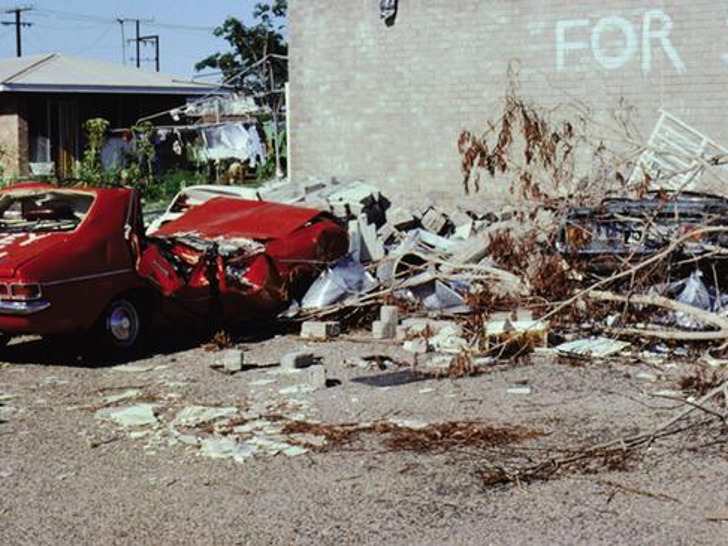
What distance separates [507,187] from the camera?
17.5 metres

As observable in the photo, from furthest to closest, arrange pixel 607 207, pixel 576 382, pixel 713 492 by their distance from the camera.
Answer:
pixel 607 207
pixel 576 382
pixel 713 492

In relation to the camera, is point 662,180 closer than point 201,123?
Yes

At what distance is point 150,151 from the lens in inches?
1222

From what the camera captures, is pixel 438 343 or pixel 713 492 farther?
pixel 438 343

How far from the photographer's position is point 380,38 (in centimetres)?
1841

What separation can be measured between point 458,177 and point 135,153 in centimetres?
1793

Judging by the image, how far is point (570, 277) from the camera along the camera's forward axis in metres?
10.7

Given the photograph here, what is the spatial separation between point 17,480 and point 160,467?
0.77 m

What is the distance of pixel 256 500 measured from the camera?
611cm

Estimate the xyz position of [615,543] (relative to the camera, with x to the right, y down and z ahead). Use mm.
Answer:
(1098, 1183, 5349)

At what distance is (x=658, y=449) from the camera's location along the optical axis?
6.92 m

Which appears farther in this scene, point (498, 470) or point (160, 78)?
point (160, 78)

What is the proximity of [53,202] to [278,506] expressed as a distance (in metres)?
5.64

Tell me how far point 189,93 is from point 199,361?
91.8ft

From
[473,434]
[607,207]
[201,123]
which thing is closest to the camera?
[473,434]

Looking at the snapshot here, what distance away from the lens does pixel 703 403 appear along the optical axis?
24.7 feet

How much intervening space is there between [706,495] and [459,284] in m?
5.83

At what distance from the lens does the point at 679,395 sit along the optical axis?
8.39 metres

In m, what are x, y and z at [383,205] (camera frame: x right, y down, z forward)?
(0.28, -0.96, 17.42)

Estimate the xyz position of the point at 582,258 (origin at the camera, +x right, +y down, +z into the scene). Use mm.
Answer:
(1929, -132, 10814)

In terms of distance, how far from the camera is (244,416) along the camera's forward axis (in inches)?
315

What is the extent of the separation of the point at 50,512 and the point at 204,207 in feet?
24.4
